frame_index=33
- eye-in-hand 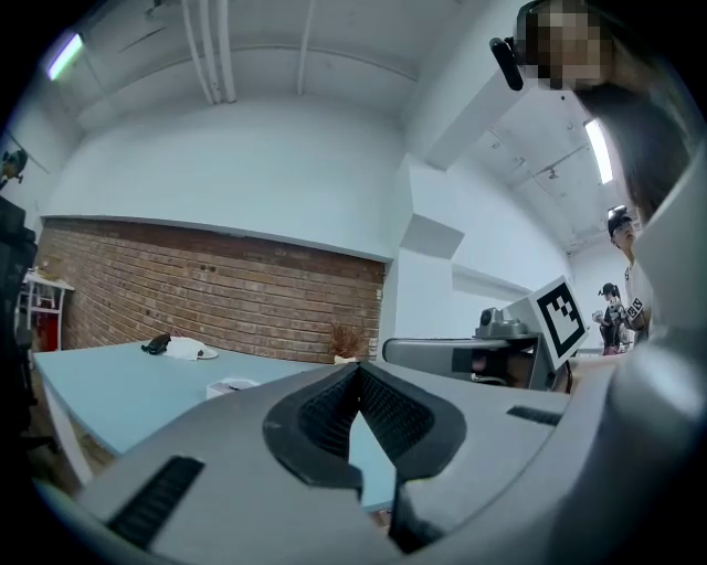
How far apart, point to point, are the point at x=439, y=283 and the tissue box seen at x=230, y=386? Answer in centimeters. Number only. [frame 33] 110.9
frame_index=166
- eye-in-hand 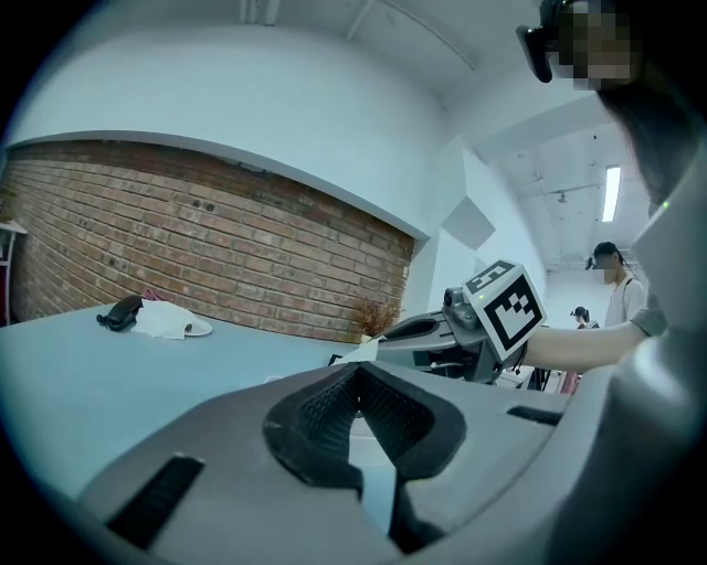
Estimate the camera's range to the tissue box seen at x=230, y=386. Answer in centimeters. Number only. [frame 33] 34.5
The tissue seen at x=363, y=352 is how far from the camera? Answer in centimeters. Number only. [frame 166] 19.0
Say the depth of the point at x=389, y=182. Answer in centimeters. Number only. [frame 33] 112.6
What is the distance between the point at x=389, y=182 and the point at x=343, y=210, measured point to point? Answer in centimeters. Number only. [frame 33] 47.4
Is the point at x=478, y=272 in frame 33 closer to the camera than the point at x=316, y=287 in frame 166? no
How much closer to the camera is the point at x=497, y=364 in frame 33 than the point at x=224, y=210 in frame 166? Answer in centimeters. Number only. 47.0
